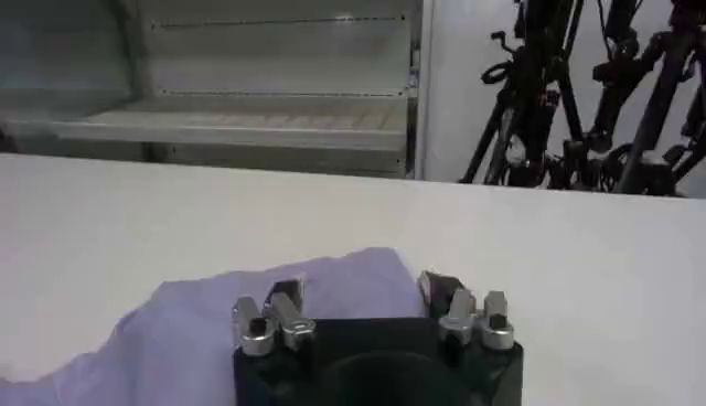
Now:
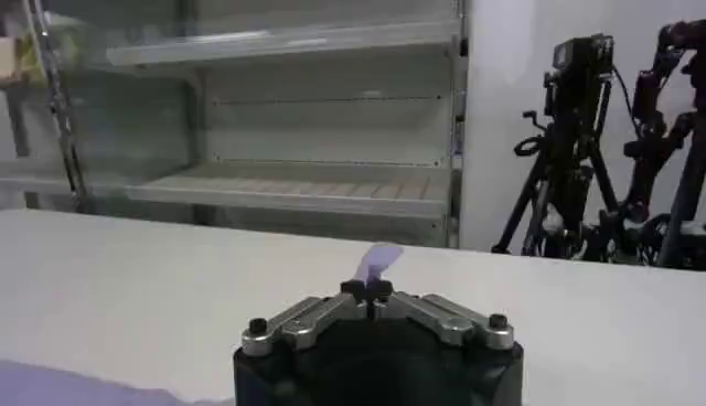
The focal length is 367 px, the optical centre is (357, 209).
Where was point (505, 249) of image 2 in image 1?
[470, 183]
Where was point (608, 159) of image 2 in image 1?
[576, 83]
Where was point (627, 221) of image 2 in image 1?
[591, 151]
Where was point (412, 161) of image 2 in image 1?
[374, 91]
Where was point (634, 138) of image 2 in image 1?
[605, 60]
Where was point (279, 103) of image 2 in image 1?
[227, 25]
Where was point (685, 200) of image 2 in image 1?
[649, 128]
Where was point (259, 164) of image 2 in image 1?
[210, 97]
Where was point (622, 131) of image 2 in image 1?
[594, 53]
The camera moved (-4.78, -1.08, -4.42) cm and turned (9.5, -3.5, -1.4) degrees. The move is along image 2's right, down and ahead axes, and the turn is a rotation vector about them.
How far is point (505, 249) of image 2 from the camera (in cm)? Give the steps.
Same point in image 1: (470, 183)
Lens distortion: small
Corrected for the turn = (470, 183) rotated by (-9.5, 3.5, 1.4) degrees = (495, 247)
Disparity in x = 495 - 505 = -10 px
Pixels from centre = 495 - 357 = 138 px
Depth = (focal length · move right - pixels from centre · move ahead) / disparity = (367 · (-4.78) - 138 · (-4.42)) / (-10) = (-1754.26 - (-609.96)) / (-10) = -1144.3 / (-10) = 114.4 cm
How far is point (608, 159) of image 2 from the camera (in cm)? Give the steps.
Same point in image 1: (576, 83)
Lens distortion: small
Corrected for the turn = (576, 83) rotated by (-9.5, 3.5, 1.4) degrees = (600, 150)
Disparity in y = 150 - 159 = -9 px, too small to triangulate
Depth ≈ 106.3 cm
